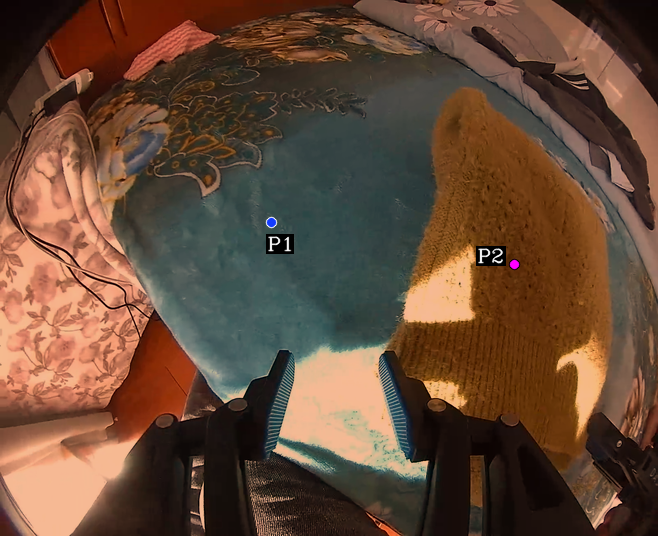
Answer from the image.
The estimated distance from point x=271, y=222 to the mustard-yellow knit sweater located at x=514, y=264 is 163 millimetres.
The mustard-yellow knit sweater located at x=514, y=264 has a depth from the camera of 125 millimetres.
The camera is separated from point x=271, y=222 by 169 millimetres.
